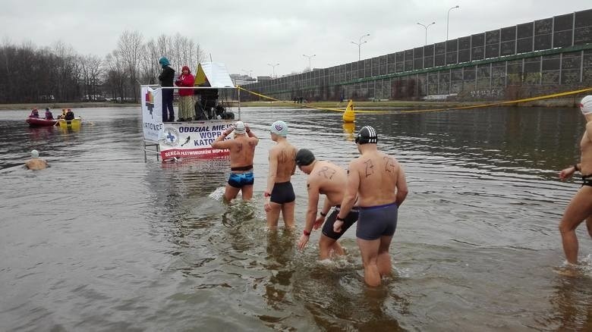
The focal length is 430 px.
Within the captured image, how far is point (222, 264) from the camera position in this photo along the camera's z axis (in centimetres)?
596

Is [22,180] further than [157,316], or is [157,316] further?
[22,180]

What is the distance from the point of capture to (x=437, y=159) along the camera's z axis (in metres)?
14.5

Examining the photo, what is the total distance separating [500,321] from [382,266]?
138cm

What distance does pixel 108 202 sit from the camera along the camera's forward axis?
9688 mm

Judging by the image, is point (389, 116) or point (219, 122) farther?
point (389, 116)

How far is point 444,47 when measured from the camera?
6356 centimetres

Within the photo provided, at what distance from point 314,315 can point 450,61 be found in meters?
63.7

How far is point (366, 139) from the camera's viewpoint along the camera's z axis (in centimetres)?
464

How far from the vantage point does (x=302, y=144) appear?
19.8 metres

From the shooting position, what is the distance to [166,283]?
5438 mm

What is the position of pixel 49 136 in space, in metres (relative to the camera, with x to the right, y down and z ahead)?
(-15.46, -1.88, 27.17)

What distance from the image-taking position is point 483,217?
794 cm

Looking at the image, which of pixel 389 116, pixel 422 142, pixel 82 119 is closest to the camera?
pixel 422 142

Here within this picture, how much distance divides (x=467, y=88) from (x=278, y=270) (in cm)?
5455

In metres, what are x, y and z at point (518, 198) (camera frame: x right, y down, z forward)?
(4.70, 0.70, 9.16)

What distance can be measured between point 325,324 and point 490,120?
28.9 metres

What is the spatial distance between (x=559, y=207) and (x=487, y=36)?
53.3m

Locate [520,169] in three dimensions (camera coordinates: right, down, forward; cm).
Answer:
(640, 10, 1235)

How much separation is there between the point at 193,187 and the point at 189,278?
549 centimetres

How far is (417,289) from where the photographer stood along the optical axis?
5152 mm

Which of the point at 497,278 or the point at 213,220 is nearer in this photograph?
the point at 497,278

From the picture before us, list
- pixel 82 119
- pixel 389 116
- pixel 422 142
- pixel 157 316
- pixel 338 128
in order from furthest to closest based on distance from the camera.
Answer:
pixel 82 119
pixel 389 116
pixel 338 128
pixel 422 142
pixel 157 316
